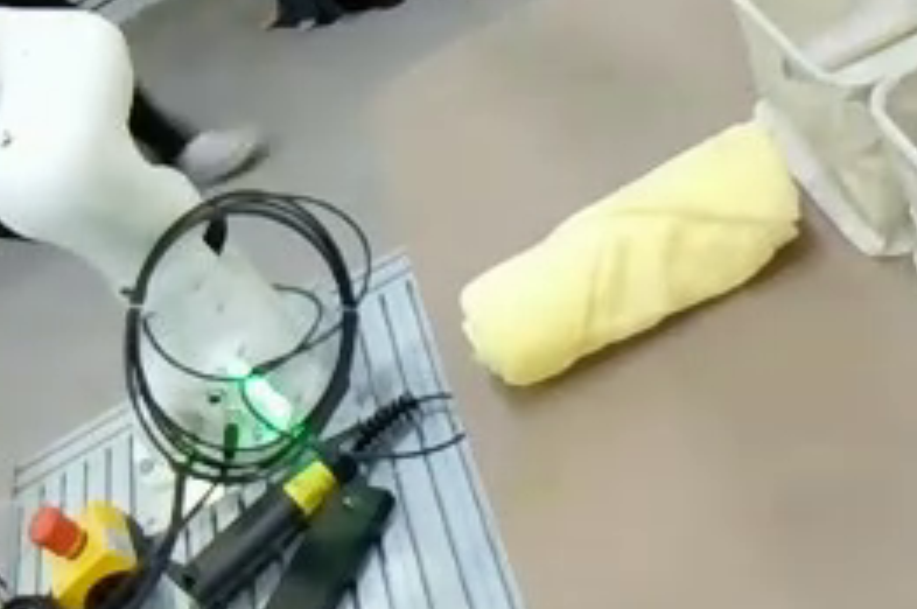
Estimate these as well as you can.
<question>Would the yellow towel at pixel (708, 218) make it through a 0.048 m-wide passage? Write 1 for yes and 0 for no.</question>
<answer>0</answer>
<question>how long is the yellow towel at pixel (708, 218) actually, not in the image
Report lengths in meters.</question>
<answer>0.220</answer>
